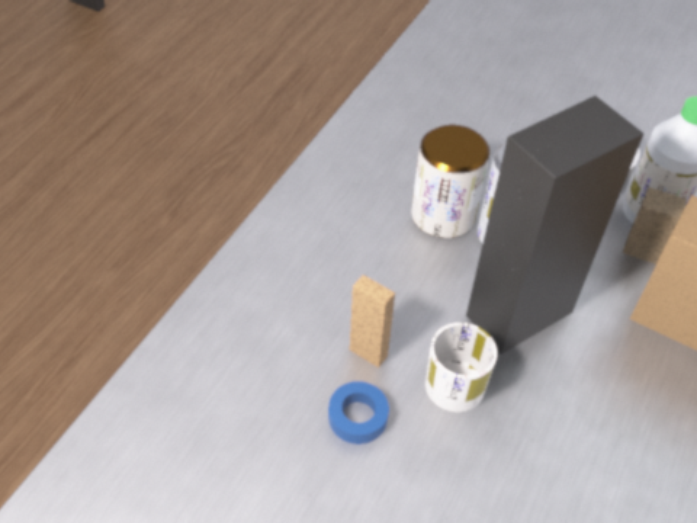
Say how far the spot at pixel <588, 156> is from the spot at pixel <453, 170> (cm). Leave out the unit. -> 21.0
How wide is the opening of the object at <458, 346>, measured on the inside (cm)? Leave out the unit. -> 5.6
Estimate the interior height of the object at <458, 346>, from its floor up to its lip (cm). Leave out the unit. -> 5.9
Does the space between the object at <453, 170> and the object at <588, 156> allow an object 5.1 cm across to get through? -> Yes
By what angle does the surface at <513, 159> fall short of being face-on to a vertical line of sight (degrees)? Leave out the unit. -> 90
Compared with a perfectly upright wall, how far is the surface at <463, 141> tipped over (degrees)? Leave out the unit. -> 90
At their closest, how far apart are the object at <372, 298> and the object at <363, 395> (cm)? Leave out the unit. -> 3.1
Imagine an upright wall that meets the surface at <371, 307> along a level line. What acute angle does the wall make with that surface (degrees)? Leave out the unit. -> 0
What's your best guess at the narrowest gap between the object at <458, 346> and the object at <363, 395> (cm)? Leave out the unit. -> 4.5
